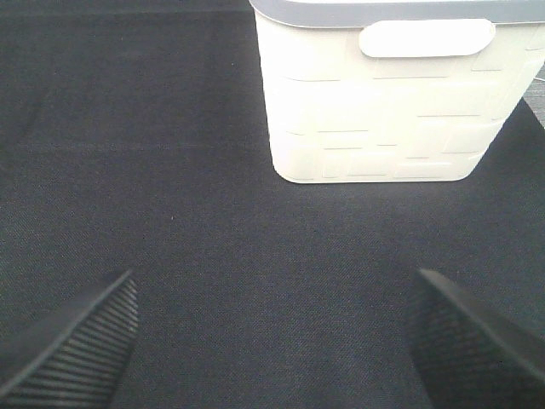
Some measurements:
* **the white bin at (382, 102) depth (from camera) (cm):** 35.4
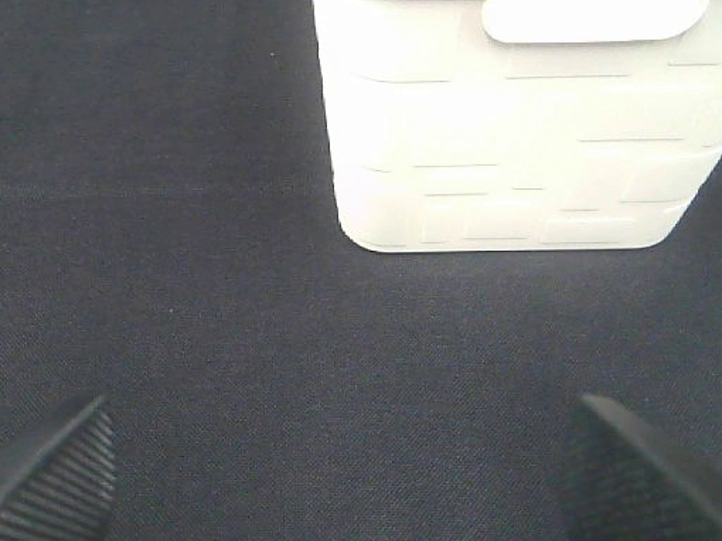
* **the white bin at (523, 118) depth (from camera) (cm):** 35.5
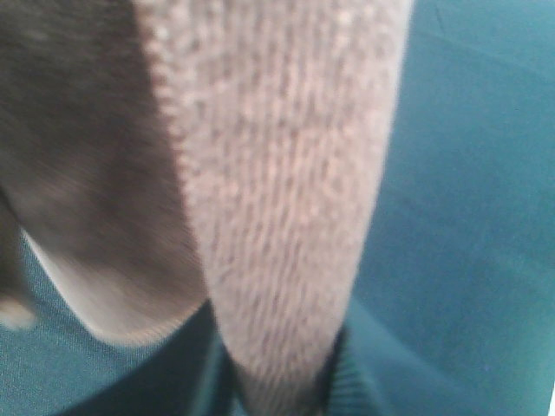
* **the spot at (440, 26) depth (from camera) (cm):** 63.0
